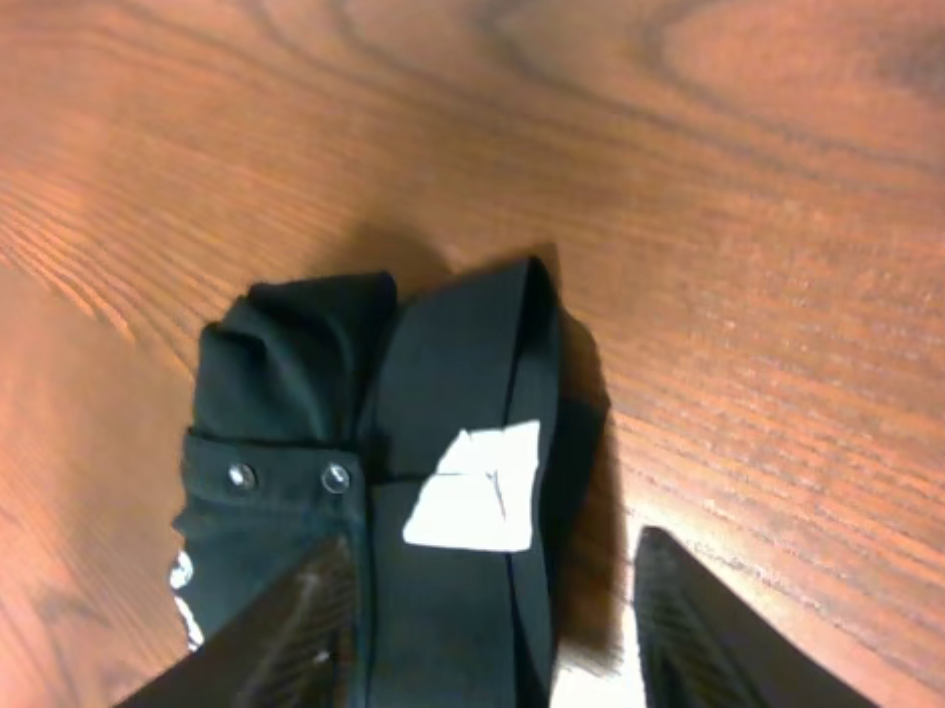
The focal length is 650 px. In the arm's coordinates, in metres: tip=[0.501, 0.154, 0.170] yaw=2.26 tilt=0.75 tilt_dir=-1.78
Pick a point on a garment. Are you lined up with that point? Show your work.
Garment: pixel (348, 378)
Going straight down, the gripper lands at: (723, 490)
Offset right in the picture: about -0.143 m
Offset up in the picture: about 0.043 m
Picture right, in the arm's axes = (cos(yaw), sin(yaw)) = (cos(2.26), sin(2.26)) = (-0.636, 0.772)
Picture up, in the arm's axes = (-sin(yaw), cos(yaw)) = (-0.772, -0.636)
Move = offset right * picture right + offset up * picture up = -0.143 * (-0.636, 0.772) + 0.043 * (-0.772, -0.636) = (0.058, -0.138) m
Goal = tip + move = (0.501, 0.154) + (0.058, -0.138) = (0.559, 0.016) m
Length of the move = sqrt(0.058^2 + (-0.138)^2) = 0.150 m
Lined up (within 0.02 m)? 0.150 >= 0.02, so no
